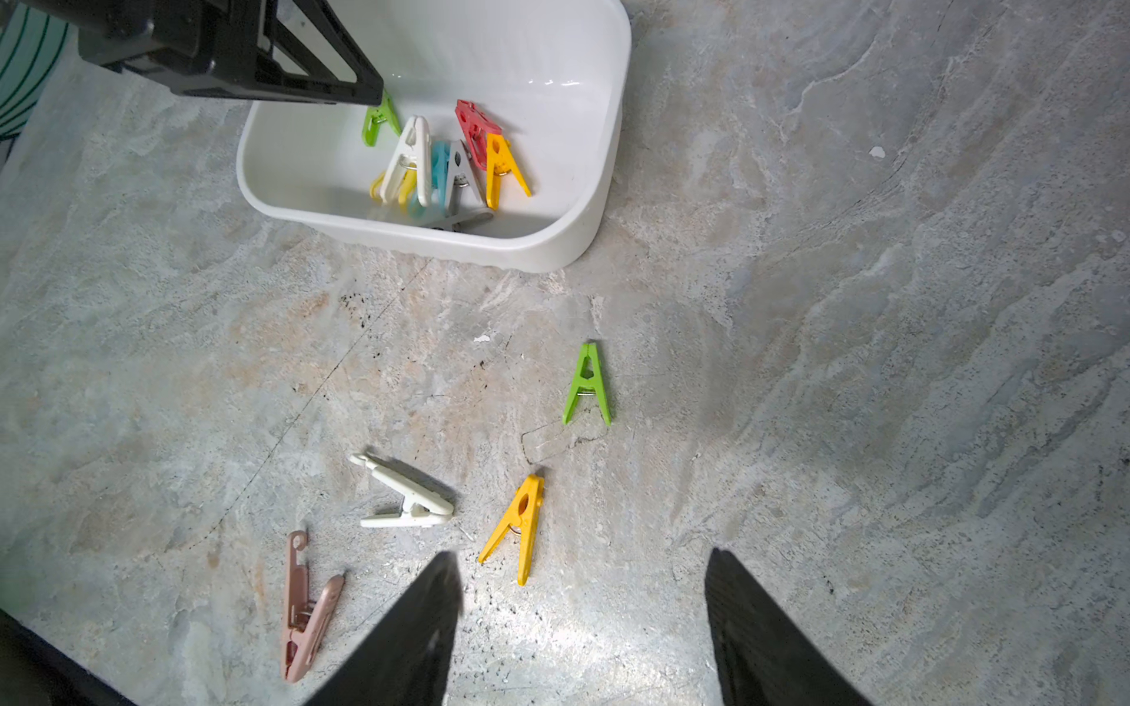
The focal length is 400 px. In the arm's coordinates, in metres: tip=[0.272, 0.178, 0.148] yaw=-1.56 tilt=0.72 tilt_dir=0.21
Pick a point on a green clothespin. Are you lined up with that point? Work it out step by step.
Green clothespin: at (590, 385)
Spot straight below the gripper: (620, 503)
Gap right in the image ≈ -0.016 m
Gap up in the image ≈ 0.064 m
Image right, in the arm's axes = (cos(yaw), sin(yaw)) = (cos(-1.56), sin(-1.56)) = (0.011, -1.000)
Image up, in the arm's axes = (-sin(yaw), cos(yaw)) = (1.000, 0.011)
Move = gap right * image right + gap up * image up = -0.016 * (0.011, -1.000) + 0.064 * (1.000, 0.011) = (0.064, 0.017) m
Goal = tip + move = (0.272, 0.178) + (0.064, 0.017) = (0.336, 0.195) m
Length of the move = sqrt(0.064^2 + 0.017^2) = 0.066 m
Lined up (within 0.02 m)? 0.066 >= 0.02, so no
